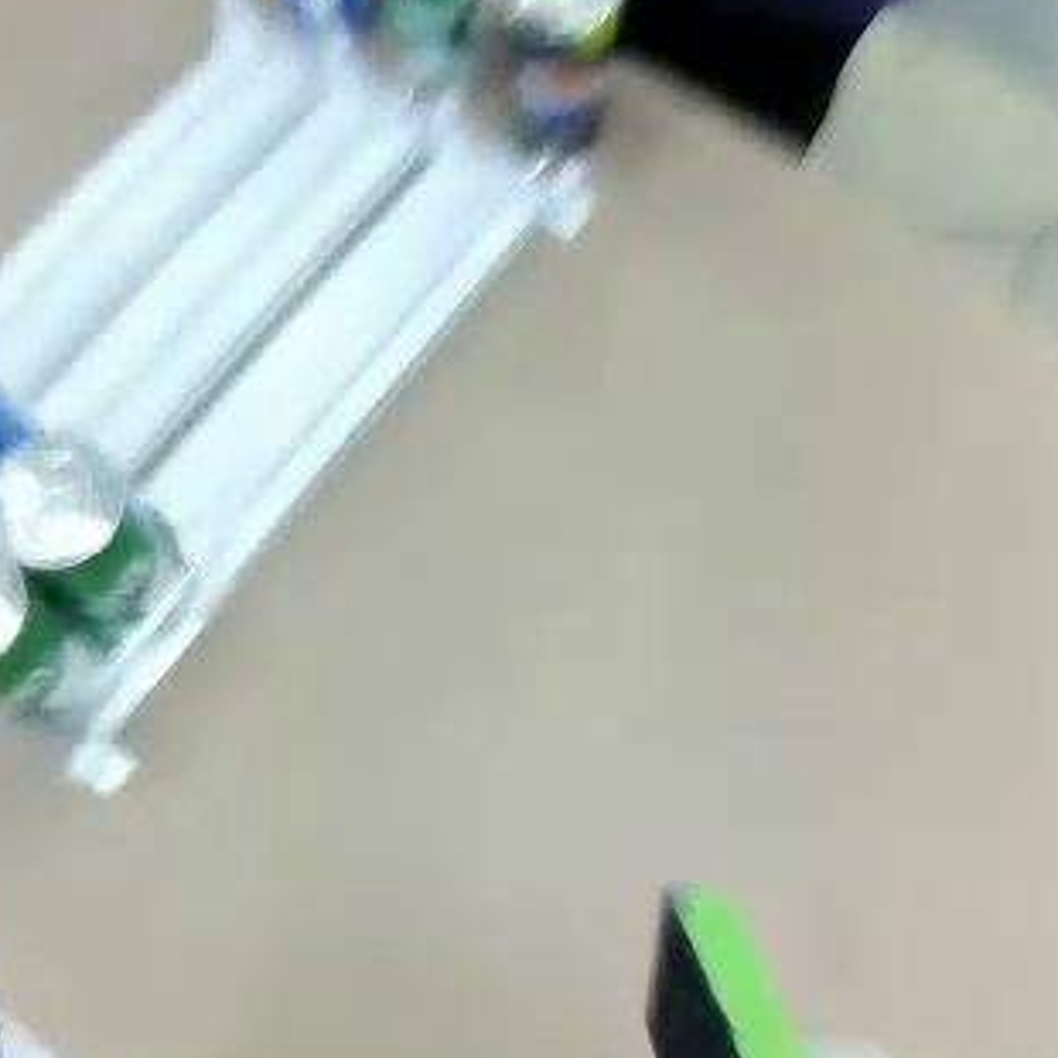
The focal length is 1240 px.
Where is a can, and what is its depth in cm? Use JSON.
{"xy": [561, 29], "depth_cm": 53.6}
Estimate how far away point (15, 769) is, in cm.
55.7
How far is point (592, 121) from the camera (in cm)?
60.2
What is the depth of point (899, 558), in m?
0.551
